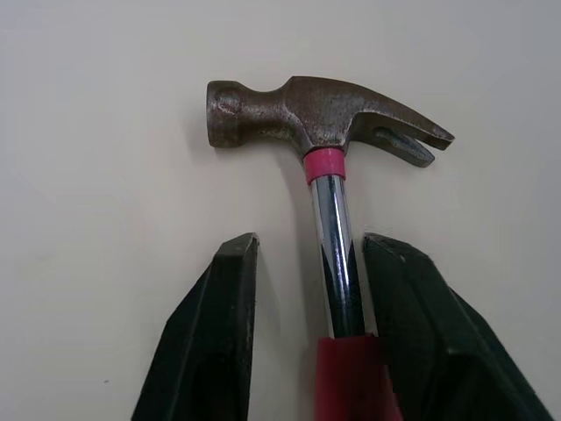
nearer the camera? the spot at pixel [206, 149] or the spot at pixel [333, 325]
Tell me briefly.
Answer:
The spot at pixel [333, 325] sits closer.
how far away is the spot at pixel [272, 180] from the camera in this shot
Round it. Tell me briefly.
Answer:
4 inches from the camera.
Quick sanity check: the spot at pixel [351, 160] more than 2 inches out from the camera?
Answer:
yes
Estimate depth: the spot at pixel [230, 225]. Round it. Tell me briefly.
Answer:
It's about 4 inches away.
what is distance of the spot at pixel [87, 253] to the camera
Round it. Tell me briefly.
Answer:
About 4 inches from the camera.
